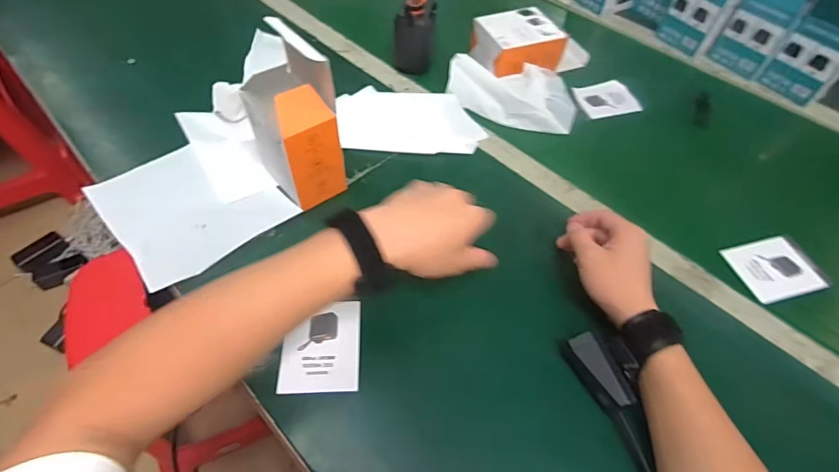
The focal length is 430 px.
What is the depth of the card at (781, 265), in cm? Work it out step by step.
Edges: (719, 251), (829, 286)
Real size ≈ 13.1 cm
Size in pixels = √((829 − 719)² + (286 − 251)²) = 115 px
Depth = focal length × real size / size in pixels = 430 × 13.1 / 115 = 49.0 cm
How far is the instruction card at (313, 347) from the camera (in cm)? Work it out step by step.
Edges: (336, 302), (336, 392)
Real size ≈ 8.4 cm
Size in pixels = 392 − 302 = 90 px
Depth = focal length × real size / size in pixels = 430 × 8.4 / 90 = 40.1 cm
